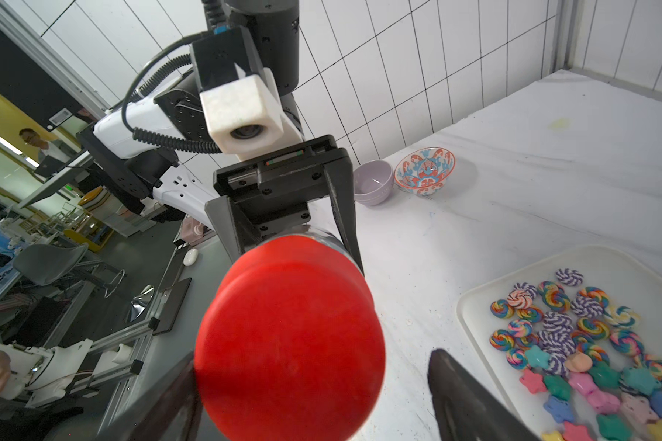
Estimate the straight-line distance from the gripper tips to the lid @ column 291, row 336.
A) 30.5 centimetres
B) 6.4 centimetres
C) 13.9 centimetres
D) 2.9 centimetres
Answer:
D
